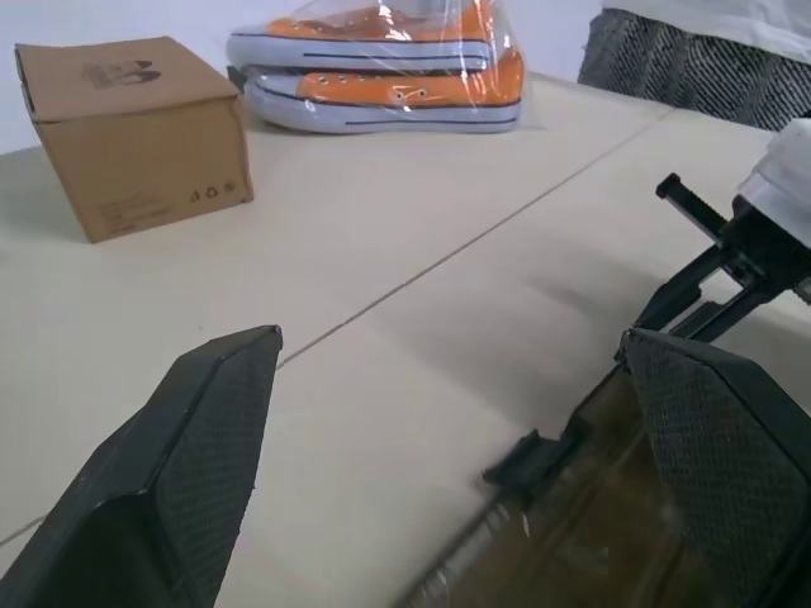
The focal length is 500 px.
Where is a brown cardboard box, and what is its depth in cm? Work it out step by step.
Position in the image: (133, 127)
Edge pixels: (44, 147), (238, 95)
Apparent size = sqrt((238 - 44)^2 + (147 - 95)^2) = 201 px
True size ≈ 12.2 cm
Depth = focal length * true size / apparent size = 500 * 12.2 / 201 = 30.3 cm
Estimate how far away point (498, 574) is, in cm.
16.7
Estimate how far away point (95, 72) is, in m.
0.369
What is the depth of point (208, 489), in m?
0.067
